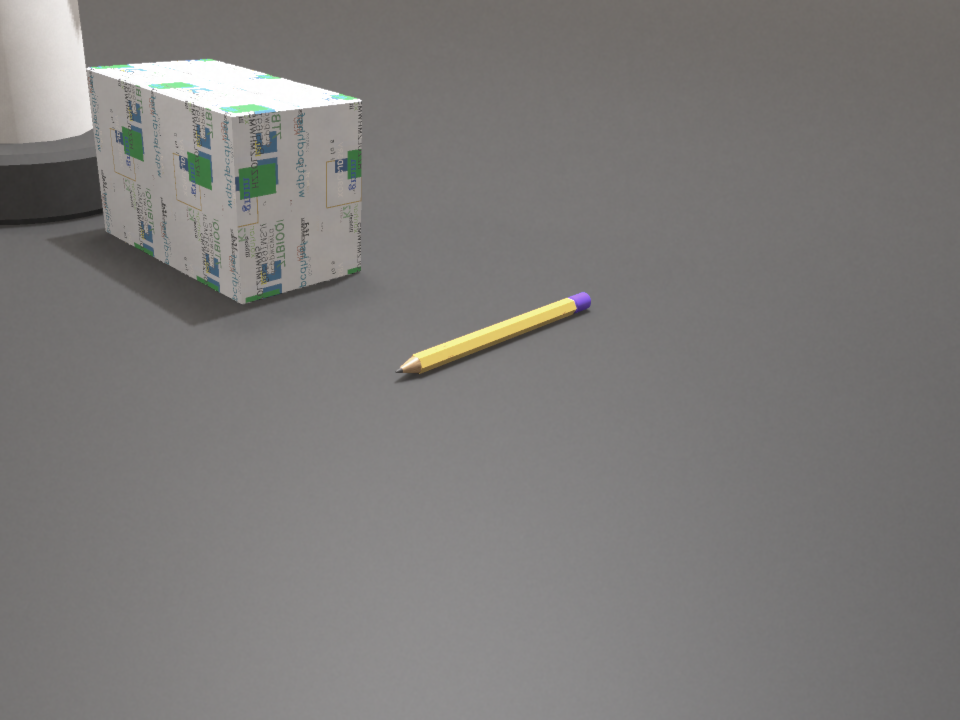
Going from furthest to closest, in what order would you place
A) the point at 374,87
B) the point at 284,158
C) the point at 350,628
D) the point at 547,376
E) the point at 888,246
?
1. the point at 374,87
2. the point at 888,246
3. the point at 284,158
4. the point at 547,376
5. the point at 350,628

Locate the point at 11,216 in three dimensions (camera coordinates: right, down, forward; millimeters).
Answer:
(-230, -70, 451)

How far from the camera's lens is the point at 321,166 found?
1.282 feet

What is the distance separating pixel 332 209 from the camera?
0.40m

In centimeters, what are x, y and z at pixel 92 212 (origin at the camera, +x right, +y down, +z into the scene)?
(-20.0, -7.6, 47.5)

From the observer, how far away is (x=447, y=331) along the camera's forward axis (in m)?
0.38

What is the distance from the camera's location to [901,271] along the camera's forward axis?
48.0cm

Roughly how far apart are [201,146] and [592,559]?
0.772 ft

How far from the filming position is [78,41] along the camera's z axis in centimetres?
47.7

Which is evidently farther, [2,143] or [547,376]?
[2,143]

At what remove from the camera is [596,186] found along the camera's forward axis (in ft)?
1.95

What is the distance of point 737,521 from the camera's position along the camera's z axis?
0.880ft

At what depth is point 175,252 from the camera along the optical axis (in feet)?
1.35

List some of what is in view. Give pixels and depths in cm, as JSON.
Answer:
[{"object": "box", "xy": [230, 173], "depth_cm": 36.3}]

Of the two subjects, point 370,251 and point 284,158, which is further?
point 370,251

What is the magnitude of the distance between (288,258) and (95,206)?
0.14m

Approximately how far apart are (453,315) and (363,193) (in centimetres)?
18.3

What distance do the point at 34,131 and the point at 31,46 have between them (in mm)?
41
